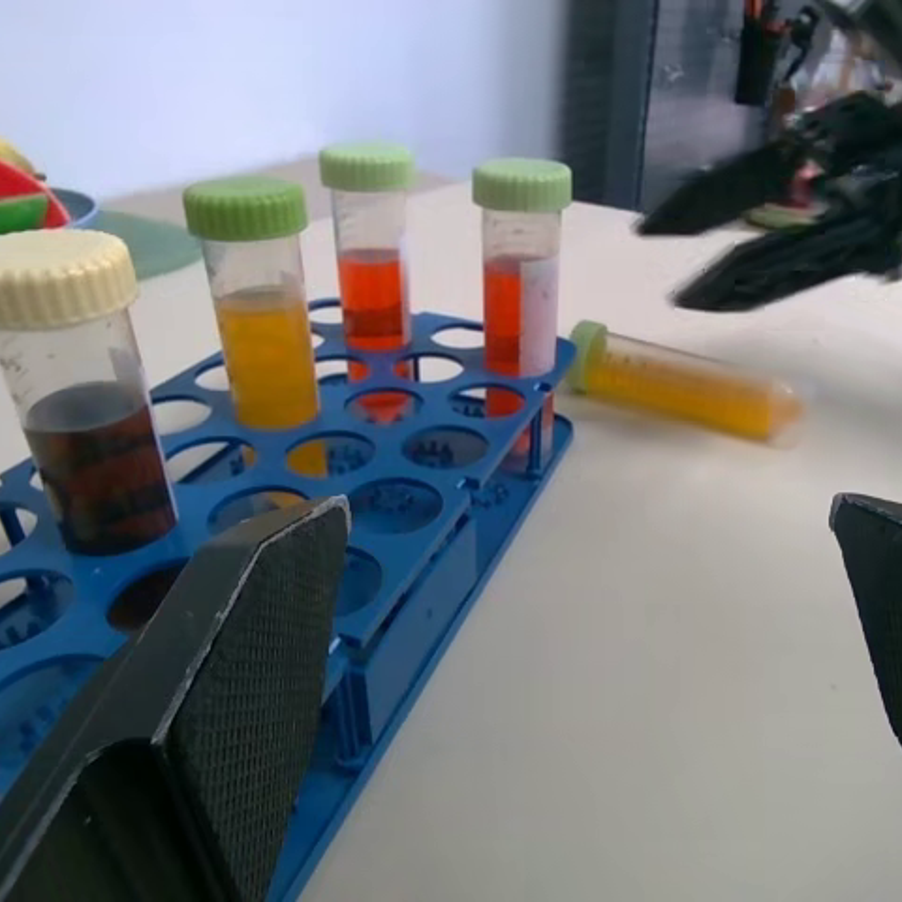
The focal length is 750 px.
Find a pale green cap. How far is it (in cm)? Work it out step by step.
Position in the image: (513, 186)
Opposite edges: (474, 185), (572, 185)
Span in pixels = 572 − 474 = 98 px
Real span ≈ 3.3 cm
Distance = focal length × real span / span in pixels = 750 × 3.3 / 98 = 25.3 cm
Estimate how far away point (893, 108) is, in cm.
29.7
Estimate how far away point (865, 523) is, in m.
0.093
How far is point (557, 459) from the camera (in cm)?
31.7
